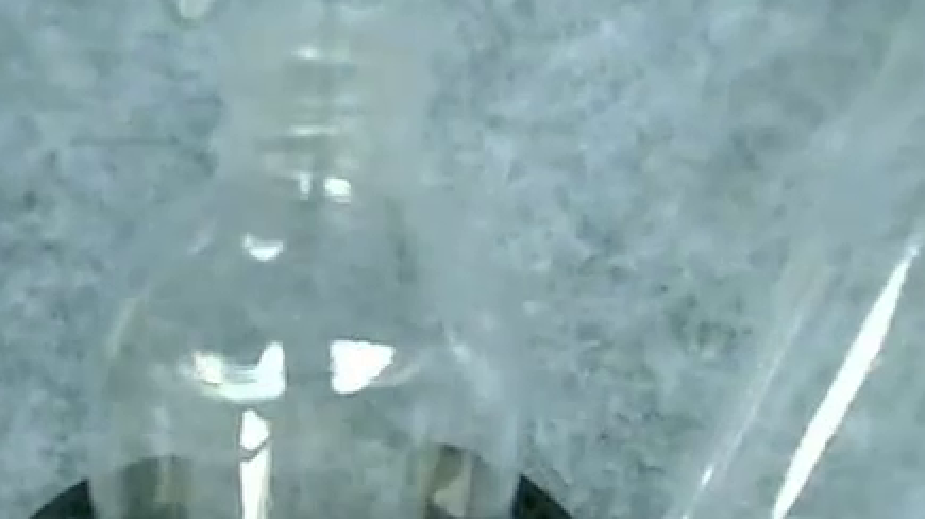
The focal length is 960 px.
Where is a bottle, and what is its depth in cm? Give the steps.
Position in the image: (303, 494)
Endpoints: (103, 406), (513, 406)
Size in pixels = 513 - 103 = 410 px
True size ≈ 5.0 cm
Depth = focal length * true size / size in pixels = 960 * 5.0 / 410 = 11.7 cm
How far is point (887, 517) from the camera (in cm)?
12.6
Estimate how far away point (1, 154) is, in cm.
10.8
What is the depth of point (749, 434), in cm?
12.1
